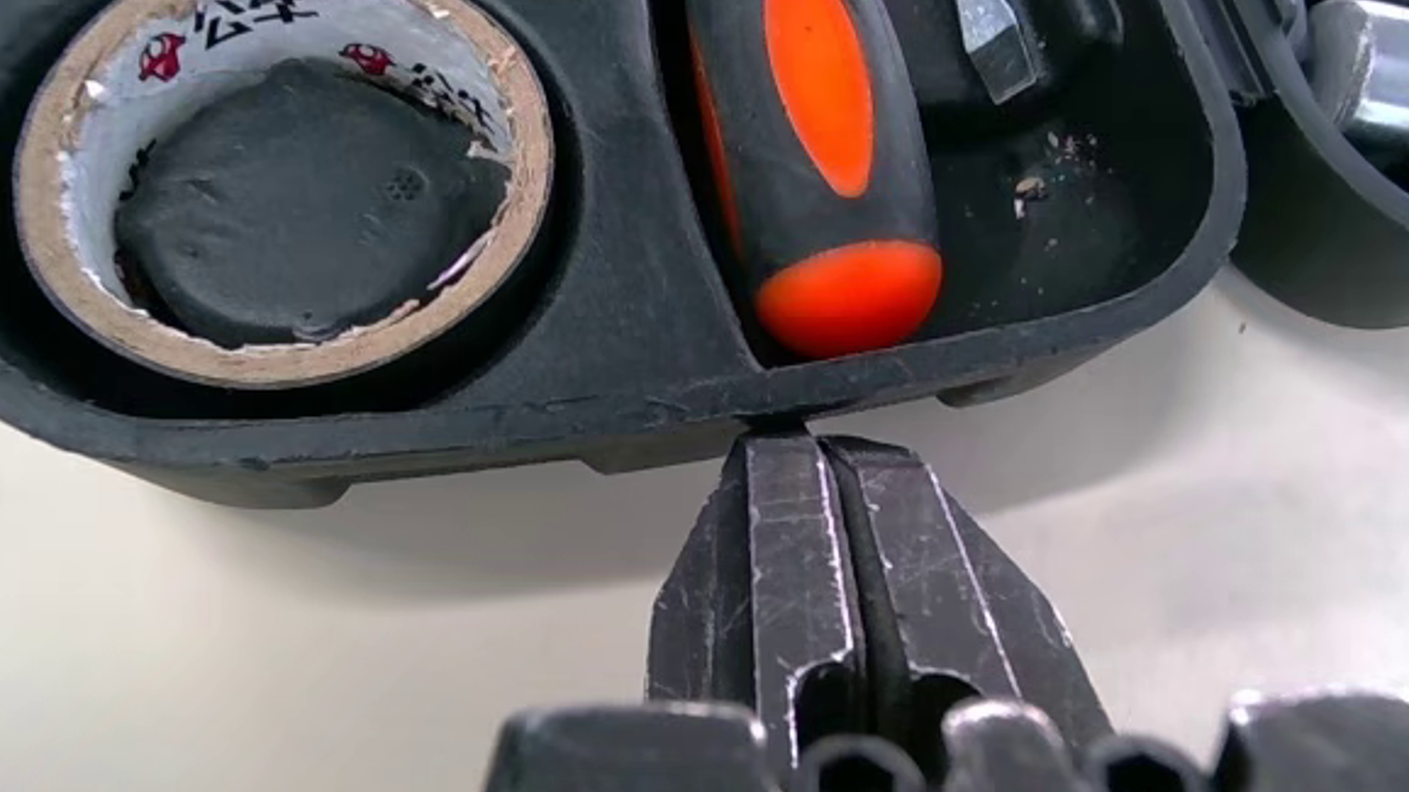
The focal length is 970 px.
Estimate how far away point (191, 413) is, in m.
0.11
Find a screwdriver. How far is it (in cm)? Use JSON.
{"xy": [817, 152], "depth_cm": 11.3}
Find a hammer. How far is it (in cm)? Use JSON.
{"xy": [1398, 86], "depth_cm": 13.1}
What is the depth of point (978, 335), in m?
0.11
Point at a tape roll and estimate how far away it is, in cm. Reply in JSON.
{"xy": [188, 37], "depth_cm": 11.4}
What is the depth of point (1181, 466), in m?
0.14
